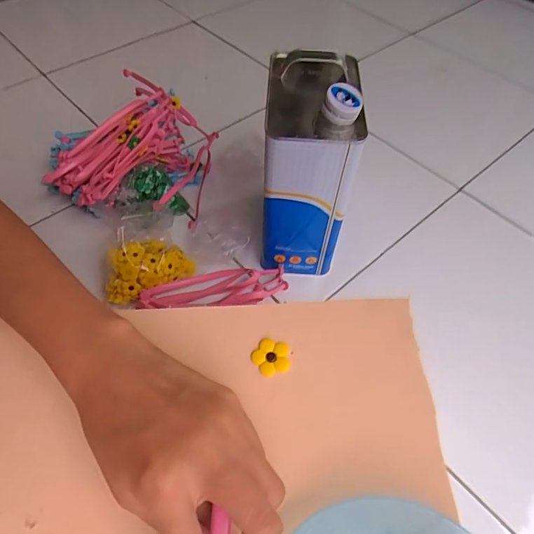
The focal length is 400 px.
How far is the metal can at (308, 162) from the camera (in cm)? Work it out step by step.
Edges: (318, 50), (312, 274)
Real span ≈ 29.3 cm
Span in the image = sqrt((318 - 312)^2 + (274 - 50)^2) = 224 px
Distance = focal length * real span / span in the image = 400 * 29.3 / 224 = 52.3 cm
